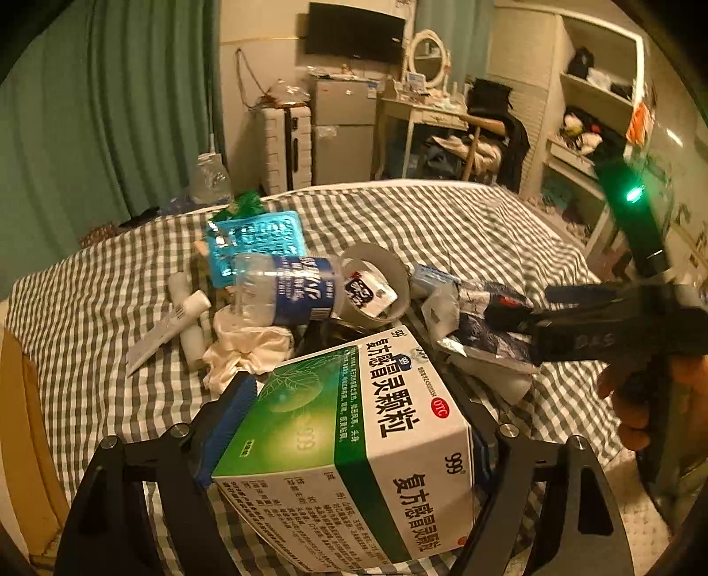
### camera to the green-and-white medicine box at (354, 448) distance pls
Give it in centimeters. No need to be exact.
7 cm.

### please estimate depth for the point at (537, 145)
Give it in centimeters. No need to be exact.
157 cm.

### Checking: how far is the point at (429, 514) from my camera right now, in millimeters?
65 mm.

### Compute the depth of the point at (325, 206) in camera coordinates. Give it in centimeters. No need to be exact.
39 cm.

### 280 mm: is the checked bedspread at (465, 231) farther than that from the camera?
Yep.

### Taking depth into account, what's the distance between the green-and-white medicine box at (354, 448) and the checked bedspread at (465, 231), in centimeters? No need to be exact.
41 cm.

